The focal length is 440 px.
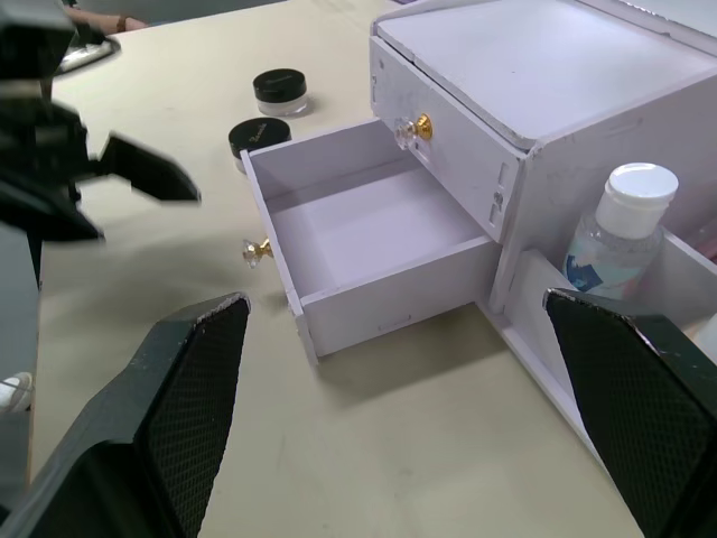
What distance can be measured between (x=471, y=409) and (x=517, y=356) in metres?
0.04

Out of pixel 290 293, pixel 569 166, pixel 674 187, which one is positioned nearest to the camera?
pixel 674 187

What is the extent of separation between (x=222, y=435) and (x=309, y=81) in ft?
1.54

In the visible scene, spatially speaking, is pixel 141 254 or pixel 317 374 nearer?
pixel 317 374

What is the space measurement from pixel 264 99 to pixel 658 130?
1.125 ft

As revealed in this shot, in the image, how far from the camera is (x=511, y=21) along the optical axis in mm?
258

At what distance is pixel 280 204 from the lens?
0.32 metres

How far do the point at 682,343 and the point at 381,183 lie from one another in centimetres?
26.7

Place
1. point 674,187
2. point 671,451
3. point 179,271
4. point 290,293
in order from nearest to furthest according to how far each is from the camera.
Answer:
point 671,451
point 674,187
point 290,293
point 179,271

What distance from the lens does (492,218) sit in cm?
20.8

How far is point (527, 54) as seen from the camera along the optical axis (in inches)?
8.89

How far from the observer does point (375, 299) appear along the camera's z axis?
22.2cm

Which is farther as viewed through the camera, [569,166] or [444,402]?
[444,402]

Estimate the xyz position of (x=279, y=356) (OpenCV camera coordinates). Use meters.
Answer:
(-0.045, 0.052, 0.249)

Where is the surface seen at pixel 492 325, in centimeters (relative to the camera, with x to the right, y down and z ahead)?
(7.9, 3.5, 25.7)

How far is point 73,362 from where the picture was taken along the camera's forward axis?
10.03 inches

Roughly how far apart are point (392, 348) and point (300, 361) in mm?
52

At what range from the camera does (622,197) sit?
0.526 feet

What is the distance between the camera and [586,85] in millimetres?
197

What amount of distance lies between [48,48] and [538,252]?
26.1 cm

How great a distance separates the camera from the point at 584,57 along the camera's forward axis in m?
0.22

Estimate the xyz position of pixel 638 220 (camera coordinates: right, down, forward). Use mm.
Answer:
(103, -17, 160)

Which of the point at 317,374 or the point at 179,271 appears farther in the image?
the point at 179,271
